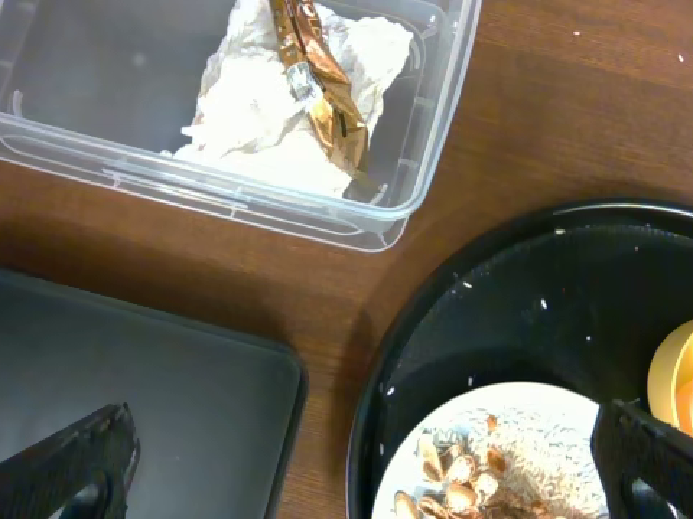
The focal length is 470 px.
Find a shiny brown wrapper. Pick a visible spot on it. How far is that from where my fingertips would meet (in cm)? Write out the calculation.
Where the fingertips would meet: at (364, 426), depth ≈ 9.5 cm
Shiny brown wrapper: at (318, 80), depth ≈ 29.7 cm
Forward = object depth − fingertip depth = 29.7 − 9.5 = 20.2 cm
Right of the fingertips ≈ -3.1 cm
Down from the fingertips ≈ -14.8 cm
Straight-line distance = √(forward² + right² + down²) = √(20.2² + (-3.1)² + (-14.8)²) = 25.2 cm
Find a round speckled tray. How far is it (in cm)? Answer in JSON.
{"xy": [552, 304], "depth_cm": 31.9}
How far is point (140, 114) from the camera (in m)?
0.330
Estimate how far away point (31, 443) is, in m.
0.300
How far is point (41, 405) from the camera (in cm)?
30.4
